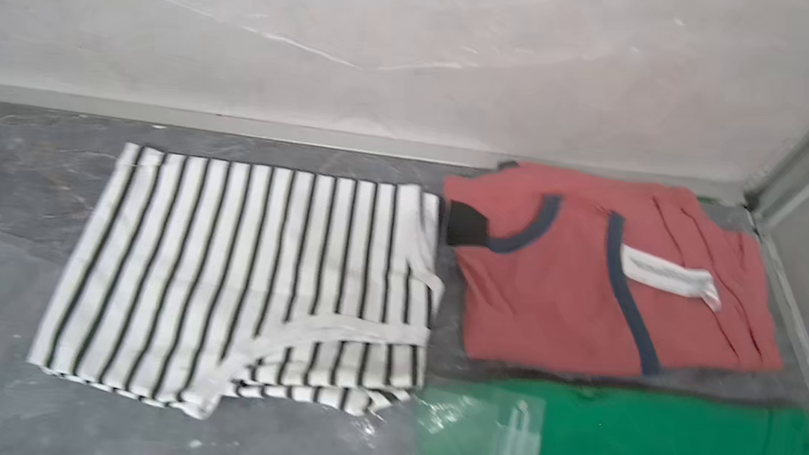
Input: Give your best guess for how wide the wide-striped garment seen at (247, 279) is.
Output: 10.6 in.
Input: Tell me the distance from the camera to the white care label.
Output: 17.0 in.
